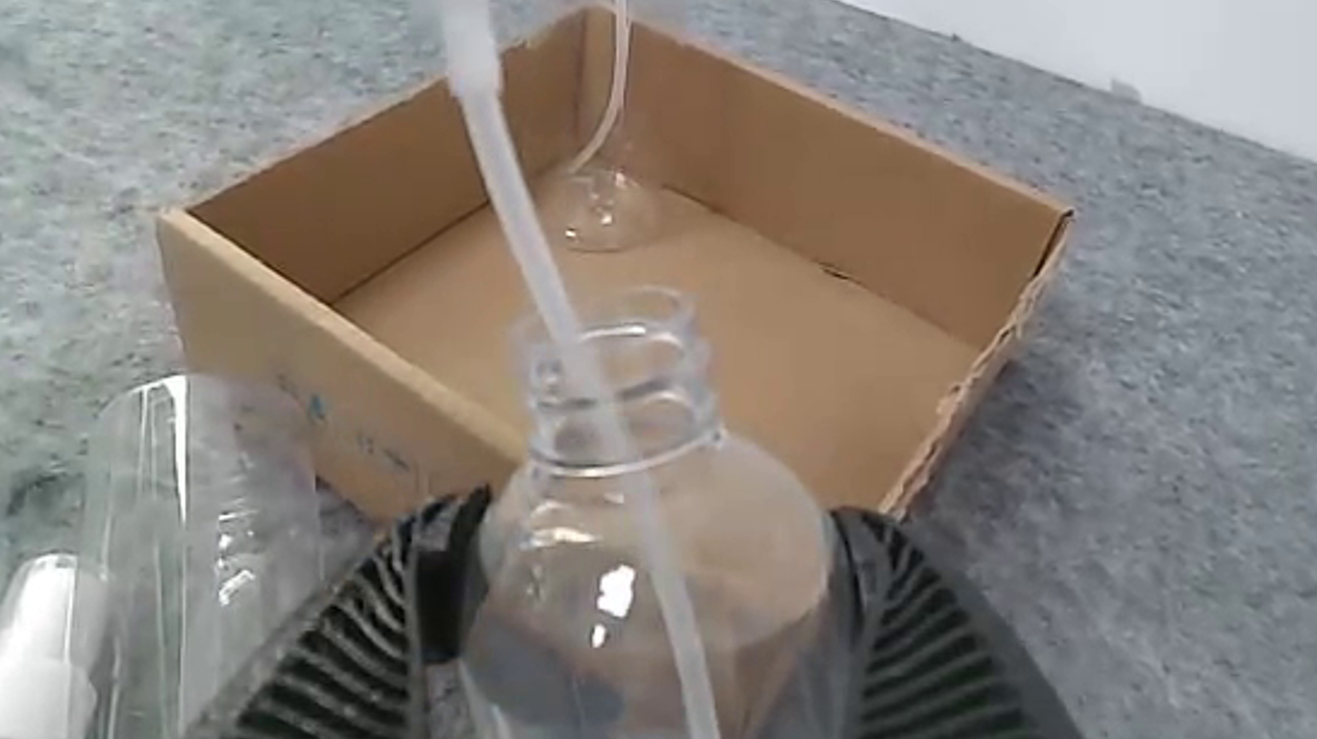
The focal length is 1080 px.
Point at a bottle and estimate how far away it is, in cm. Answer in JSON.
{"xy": [571, 687], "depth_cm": 11.0}
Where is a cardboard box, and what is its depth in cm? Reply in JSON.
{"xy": [865, 270], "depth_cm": 31.9}
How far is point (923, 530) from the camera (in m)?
0.263
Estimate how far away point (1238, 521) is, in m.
0.281
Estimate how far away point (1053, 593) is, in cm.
25.5
